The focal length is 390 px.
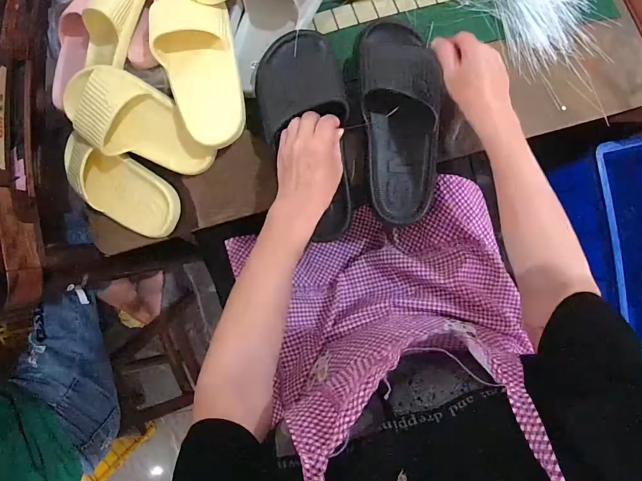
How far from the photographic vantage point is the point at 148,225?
516mm

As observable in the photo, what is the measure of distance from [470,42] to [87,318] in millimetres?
756

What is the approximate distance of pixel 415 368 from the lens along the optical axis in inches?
12.44

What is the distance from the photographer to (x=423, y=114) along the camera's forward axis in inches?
17.94

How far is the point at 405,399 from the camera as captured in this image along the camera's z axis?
11.38 inches

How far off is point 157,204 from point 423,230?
0.373 meters

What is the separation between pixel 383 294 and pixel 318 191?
0.592 ft

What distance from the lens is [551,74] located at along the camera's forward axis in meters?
0.450

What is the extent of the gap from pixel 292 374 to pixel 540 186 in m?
0.367

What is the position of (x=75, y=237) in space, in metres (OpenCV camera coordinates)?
(-0.401, 0.007, 0.541)

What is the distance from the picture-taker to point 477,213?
504mm

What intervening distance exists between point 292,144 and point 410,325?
24.9cm

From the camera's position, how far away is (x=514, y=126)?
356 mm

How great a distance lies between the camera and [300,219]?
41.1 centimetres

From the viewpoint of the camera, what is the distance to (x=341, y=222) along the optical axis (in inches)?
19.57

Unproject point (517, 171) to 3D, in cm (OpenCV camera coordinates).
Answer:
(19.9, -6.7, 35.4)

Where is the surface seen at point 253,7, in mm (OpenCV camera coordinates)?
(-109, -336, 490)
